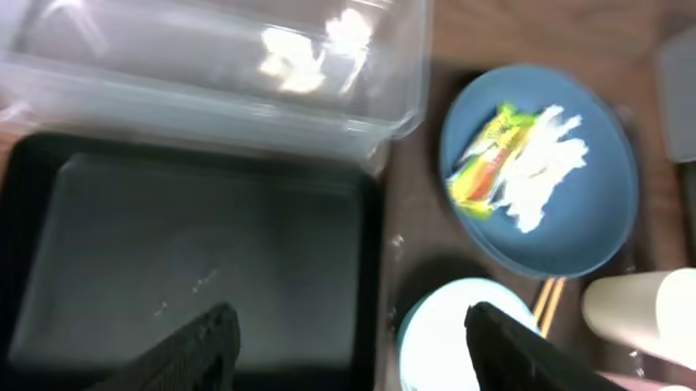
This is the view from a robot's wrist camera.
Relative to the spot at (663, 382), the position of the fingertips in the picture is higher.
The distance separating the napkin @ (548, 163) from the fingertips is 32.0 centimeters.
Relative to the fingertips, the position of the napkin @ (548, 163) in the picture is higher.
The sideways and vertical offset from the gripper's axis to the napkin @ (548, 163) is 19.2 centimeters to the right and 4.9 centimeters down.
